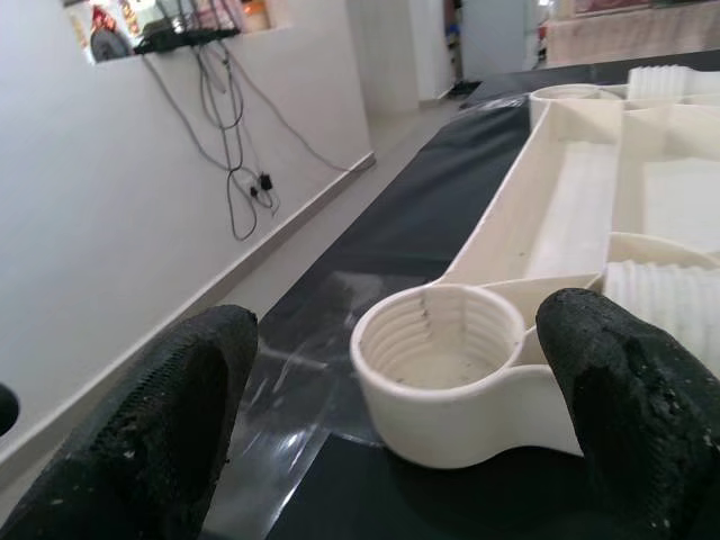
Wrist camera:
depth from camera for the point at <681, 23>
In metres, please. around 0.992 metres
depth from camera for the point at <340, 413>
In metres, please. around 0.224 metres
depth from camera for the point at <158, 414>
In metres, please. around 0.064 metres
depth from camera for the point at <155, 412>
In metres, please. around 0.064 metres
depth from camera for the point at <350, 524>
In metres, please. around 0.179 metres
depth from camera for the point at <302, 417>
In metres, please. around 0.227 metres
